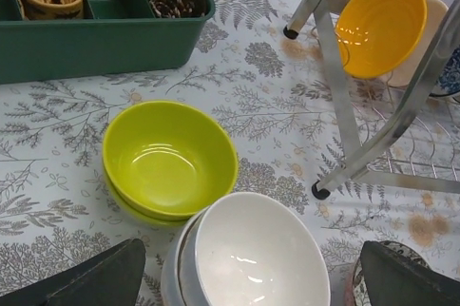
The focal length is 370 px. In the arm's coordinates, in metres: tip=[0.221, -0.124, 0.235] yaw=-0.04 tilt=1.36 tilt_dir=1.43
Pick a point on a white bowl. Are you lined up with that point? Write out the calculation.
White bowl: pixel (254, 277)
Where the gripper would land if lowered straight down: (187, 299)
Offset right in the picture ≈ 0.067 m
Offset up in the picture ≈ 0.034 m
Picture right, in the arm's axes = (cos(yaw), sin(yaw)) = (cos(-0.04), sin(-0.04)) = (0.999, -0.040)
Picture up, in the arm's axes = (-sin(yaw), cos(yaw)) = (0.040, 0.999)
Move = offset right * picture right + offset up * picture up = 0.067 * (0.999, -0.040) + 0.034 * (0.040, 0.999) = (0.068, 0.031) m
New position = tip + move = (0.221, -0.124) + (0.068, 0.031) = (0.289, -0.093) m
Length of the move = sqrt(0.068^2 + 0.031^2) = 0.075 m
Lined up (within 0.02 m)? 0.075 >= 0.02, so no
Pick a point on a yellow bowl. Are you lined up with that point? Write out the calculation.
Yellow bowl: pixel (380, 26)
Where the gripper would land if lowered straight down: (187, 299)
Offset right in the picture ≈ 0.222 m
Offset up in the picture ≈ 0.372 m
Picture right, in the arm's axes = (cos(yaw), sin(yaw)) = (cos(-0.04), sin(-0.04)) = (0.999, -0.040)
Picture up, in the arm's axes = (-sin(yaw), cos(yaw)) = (0.040, 0.999)
Move = offset right * picture right + offset up * picture up = 0.222 * (0.999, -0.040) + 0.372 * (0.040, 0.999) = (0.237, 0.363) m
New position = tip + move = (0.221, -0.124) + (0.237, 0.363) = (0.458, 0.239) m
Length of the move = sqrt(0.237^2 + 0.363^2) = 0.434 m
Lined up (within 0.02 m)? 0.434 >= 0.02, so no
